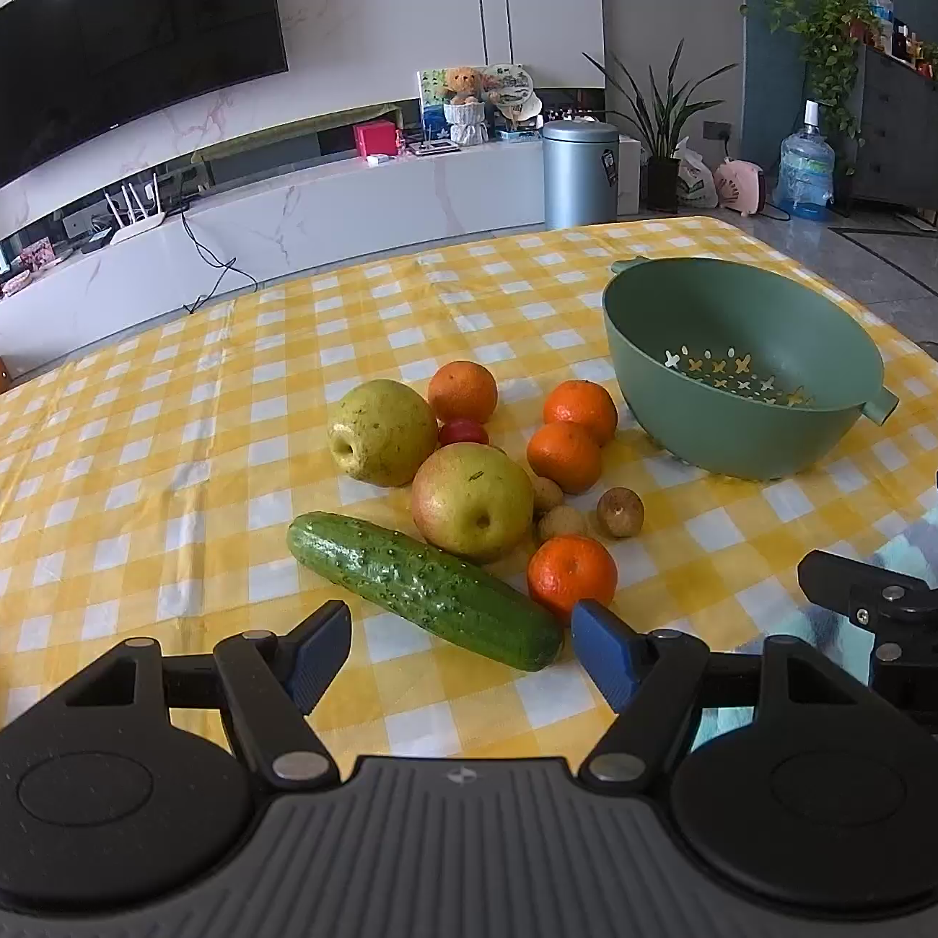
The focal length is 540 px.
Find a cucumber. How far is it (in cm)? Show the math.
Location: (444, 594)
Endpoints: (409, 619), (442, 552)
Apparent size = √((442 − 409)² + (619 − 552)²) = 75 px
Real size ≈ 3.5 cm
Distance = focal length × real size / apparent size = 540 × 3.5 / 75 = 25.2 cm
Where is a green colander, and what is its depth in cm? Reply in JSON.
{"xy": [740, 366], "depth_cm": 39.6}
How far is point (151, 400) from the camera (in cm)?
45.0
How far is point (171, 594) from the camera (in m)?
0.291
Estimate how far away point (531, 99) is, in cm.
160.8
